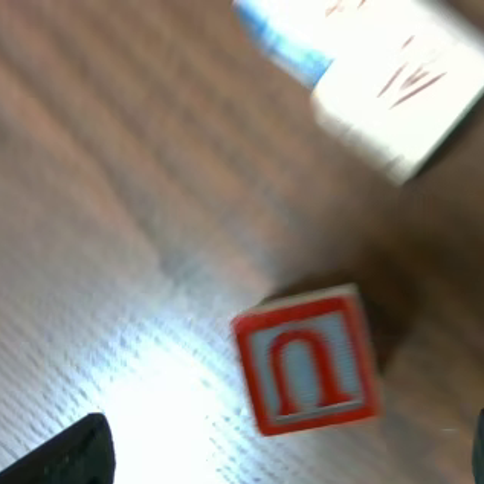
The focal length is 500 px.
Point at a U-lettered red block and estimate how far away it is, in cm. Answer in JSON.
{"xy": [304, 335], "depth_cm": 11.4}
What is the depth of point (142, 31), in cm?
14.8
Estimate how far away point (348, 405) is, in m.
0.114
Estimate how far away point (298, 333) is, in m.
0.114
